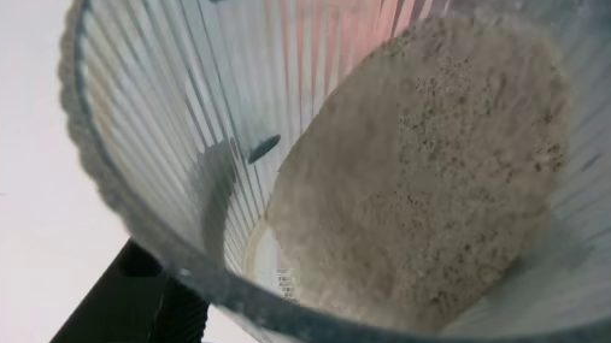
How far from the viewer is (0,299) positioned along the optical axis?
0.980 ft

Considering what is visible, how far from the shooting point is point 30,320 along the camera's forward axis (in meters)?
0.30

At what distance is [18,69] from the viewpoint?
29.8cm

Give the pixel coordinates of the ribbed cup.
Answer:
(332, 141)

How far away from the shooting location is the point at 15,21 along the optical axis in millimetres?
294

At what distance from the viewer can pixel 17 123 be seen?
299 millimetres
